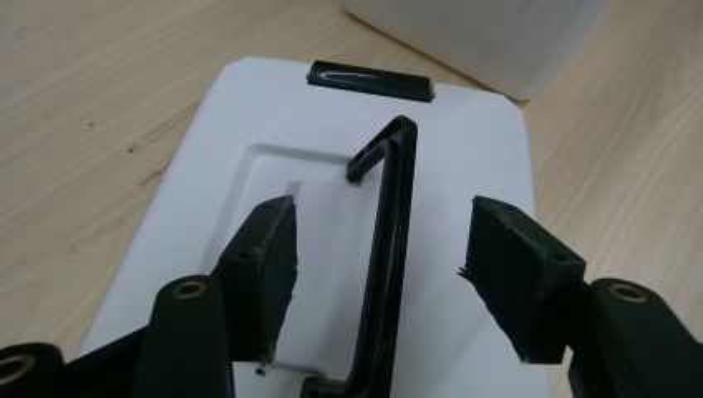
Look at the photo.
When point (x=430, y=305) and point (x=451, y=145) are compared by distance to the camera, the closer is point (x=430, y=305).
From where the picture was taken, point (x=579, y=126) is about 22.5 cm away.
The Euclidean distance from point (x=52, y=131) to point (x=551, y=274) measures 26.5 cm.
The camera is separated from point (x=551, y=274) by 7.1 cm.
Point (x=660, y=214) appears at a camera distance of 19.9 cm.
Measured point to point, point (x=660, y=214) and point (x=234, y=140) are 23.5 cm apart.
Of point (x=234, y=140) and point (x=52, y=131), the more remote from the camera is point (x=52, y=131).
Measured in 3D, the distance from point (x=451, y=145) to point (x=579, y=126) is 10.1 cm.
